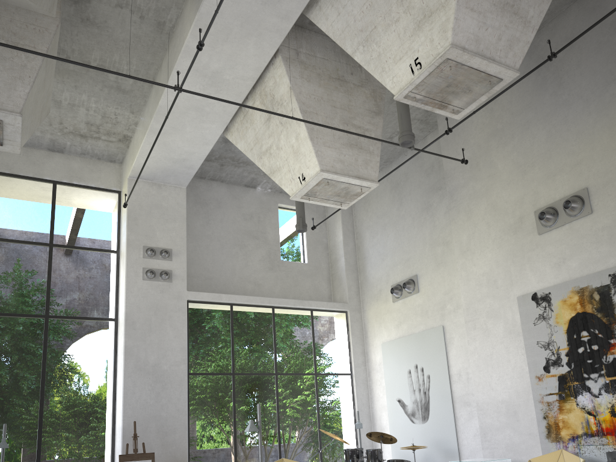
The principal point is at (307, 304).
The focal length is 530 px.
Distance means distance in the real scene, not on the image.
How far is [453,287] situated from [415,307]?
1.35 metres

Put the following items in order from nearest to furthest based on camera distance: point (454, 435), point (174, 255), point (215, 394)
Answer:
point (454, 435) < point (174, 255) < point (215, 394)

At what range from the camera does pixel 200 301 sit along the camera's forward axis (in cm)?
1275

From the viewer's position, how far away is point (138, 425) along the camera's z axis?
11.3 m

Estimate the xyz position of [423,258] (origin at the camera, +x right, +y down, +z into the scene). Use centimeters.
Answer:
(279, -112, 1278)

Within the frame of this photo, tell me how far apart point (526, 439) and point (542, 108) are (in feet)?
19.5

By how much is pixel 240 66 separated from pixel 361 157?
8.53 feet

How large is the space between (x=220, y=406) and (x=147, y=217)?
16.5 m

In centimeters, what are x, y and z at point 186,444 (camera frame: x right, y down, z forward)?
(-268, 310, 1170)

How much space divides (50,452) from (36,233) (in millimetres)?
13788

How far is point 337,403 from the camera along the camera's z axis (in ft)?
113

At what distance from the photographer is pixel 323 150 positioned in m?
8.82

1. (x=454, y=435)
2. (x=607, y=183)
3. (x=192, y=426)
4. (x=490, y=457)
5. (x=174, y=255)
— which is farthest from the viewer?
(x=192, y=426)

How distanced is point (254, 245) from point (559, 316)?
328 inches

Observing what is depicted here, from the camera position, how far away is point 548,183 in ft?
30.5

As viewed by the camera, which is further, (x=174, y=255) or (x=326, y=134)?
(x=174, y=255)

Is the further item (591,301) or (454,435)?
(454,435)

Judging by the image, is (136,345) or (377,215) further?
(377,215)

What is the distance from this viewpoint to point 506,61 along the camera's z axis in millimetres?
6642

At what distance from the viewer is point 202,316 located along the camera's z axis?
32.7 m

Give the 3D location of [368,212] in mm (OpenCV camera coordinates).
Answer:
(1711, -2599, 14953)

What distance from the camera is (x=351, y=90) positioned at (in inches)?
373

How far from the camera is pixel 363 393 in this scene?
14.3m
